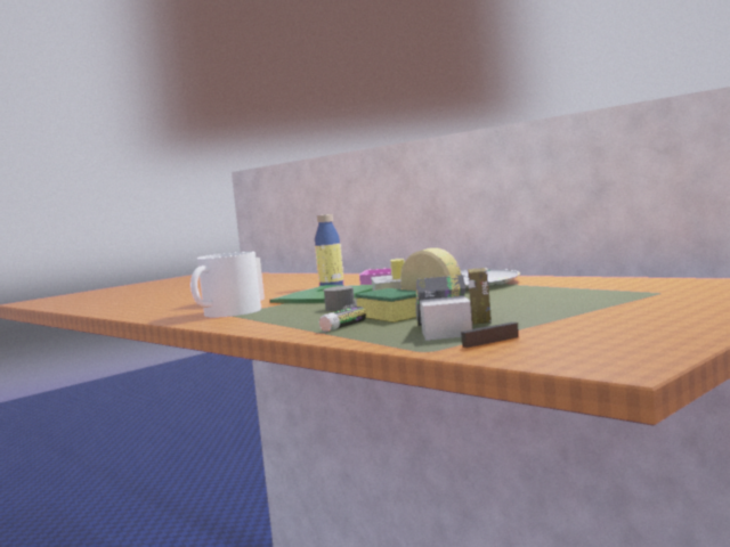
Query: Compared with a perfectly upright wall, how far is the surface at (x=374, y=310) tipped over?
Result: roughly 0°
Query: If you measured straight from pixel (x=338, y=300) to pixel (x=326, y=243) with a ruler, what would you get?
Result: roughly 292 mm
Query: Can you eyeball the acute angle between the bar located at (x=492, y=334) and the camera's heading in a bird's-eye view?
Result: roughly 65°
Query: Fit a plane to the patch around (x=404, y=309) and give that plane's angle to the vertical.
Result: roughly 0°
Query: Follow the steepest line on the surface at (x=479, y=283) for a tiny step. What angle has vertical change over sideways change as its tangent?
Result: roughly 90°
